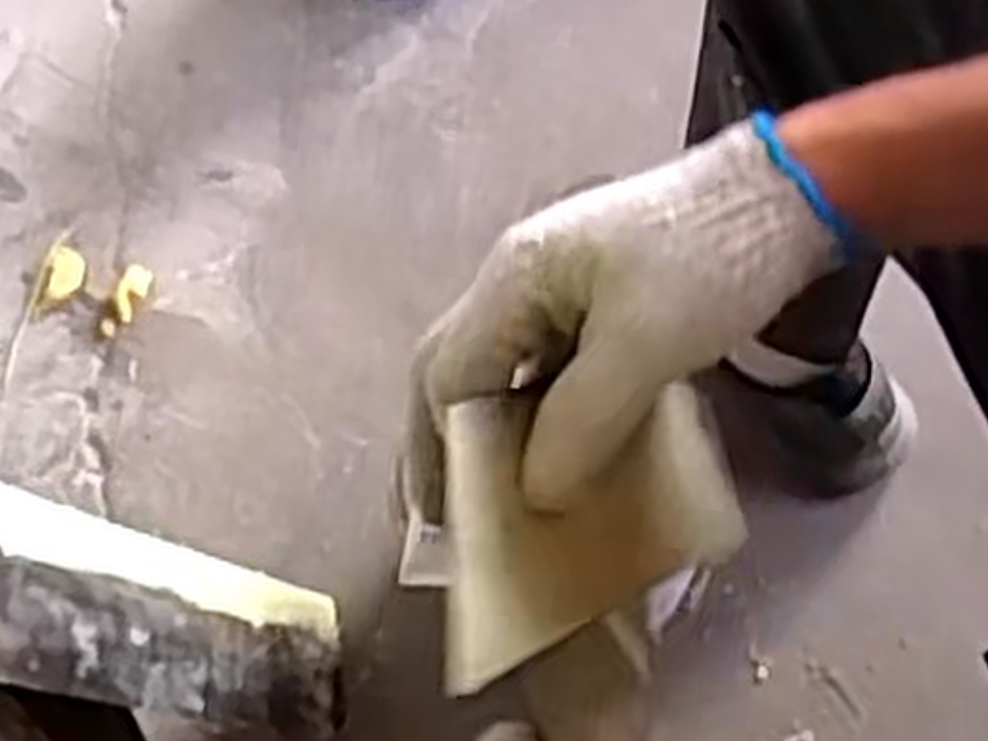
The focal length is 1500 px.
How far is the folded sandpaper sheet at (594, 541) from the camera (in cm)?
46.3
